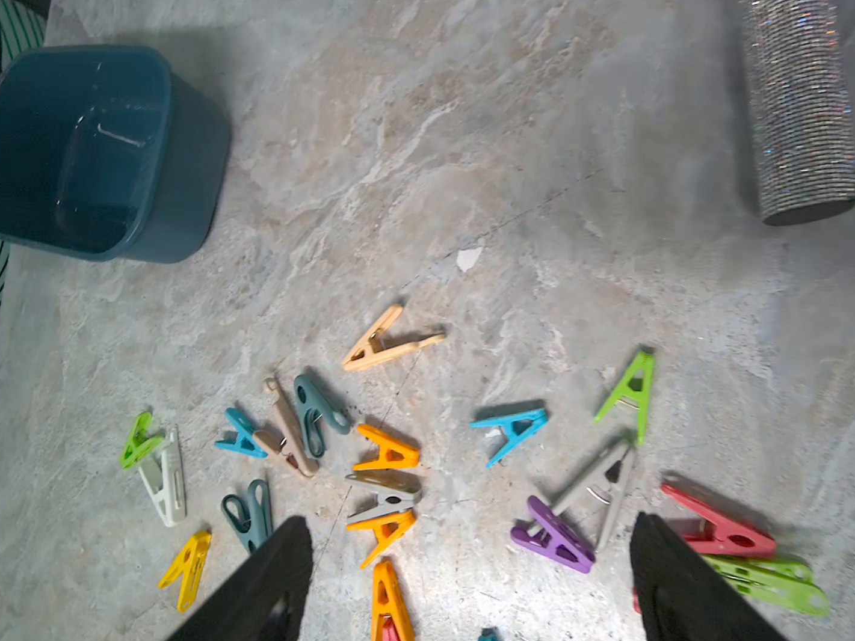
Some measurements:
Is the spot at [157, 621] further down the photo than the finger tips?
Yes.
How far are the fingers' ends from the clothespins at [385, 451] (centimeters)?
19.3 centimeters.
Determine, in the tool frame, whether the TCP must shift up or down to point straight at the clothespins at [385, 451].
Down.
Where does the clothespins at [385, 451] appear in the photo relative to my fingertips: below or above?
Above.
